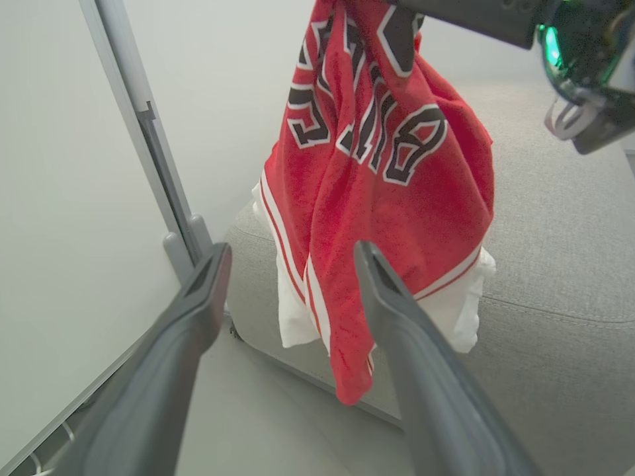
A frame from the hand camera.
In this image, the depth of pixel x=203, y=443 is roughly 550 mm.
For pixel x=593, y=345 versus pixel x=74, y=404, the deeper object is pixel x=74, y=404.
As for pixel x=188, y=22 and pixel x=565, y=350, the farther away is pixel x=188, y=22.
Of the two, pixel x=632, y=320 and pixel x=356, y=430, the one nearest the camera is pixel x=632, y=320.
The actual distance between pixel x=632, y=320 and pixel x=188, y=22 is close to 808 mm.
